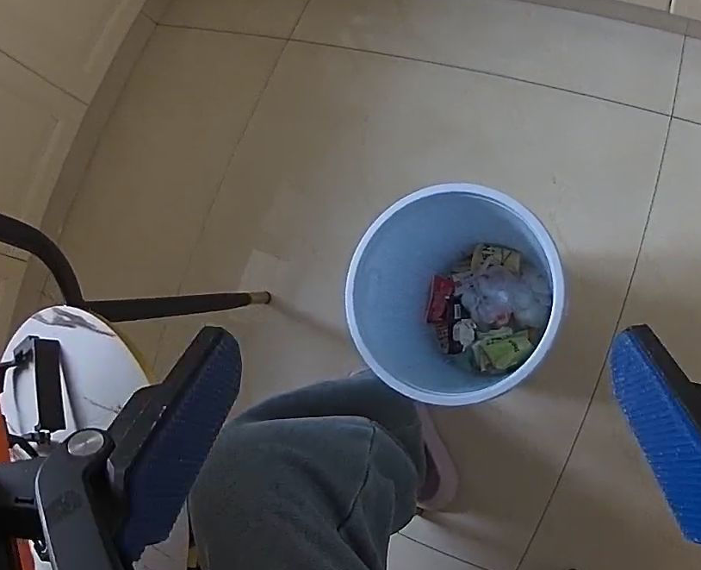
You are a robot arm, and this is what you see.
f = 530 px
Prompt: Work out how far the round light-blue plastic bin @ [455, 293] is from the surface at [626, 105].
Response: 0.411 m

Prompt: From where this photo was taken, how far away is the round light-blue plastic bin @ [455, 293]?
Response: 0.767 m

Prompt: How far into the scene is the surface at [386, 156], counting from the camera?
Response: 0.896 m

Prompt: depth from camera for the surface at [484, 466]
Response: 0.758 m

Prompt: How far apart are the surface at [659, 211] and the surface at [484, 466] in real space, point to point?
Response: 0.469 m

